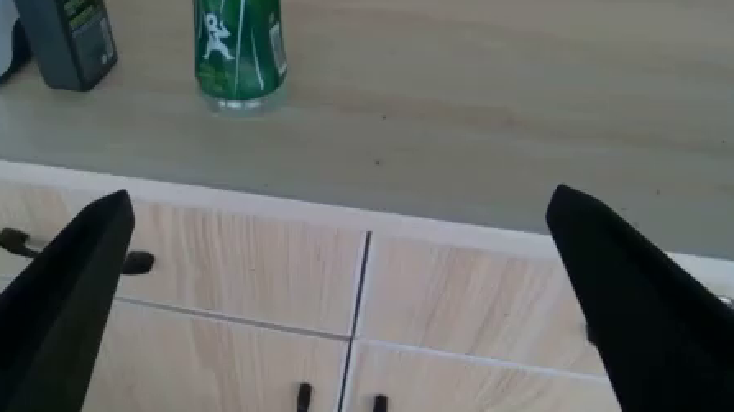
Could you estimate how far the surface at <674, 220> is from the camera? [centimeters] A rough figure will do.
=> 38
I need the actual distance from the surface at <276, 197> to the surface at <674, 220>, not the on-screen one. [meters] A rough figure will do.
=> 0.26
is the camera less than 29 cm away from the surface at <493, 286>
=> No.
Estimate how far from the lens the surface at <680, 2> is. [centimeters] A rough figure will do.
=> 61
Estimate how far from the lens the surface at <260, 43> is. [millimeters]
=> 374
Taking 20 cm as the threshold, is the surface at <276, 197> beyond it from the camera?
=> Yes.
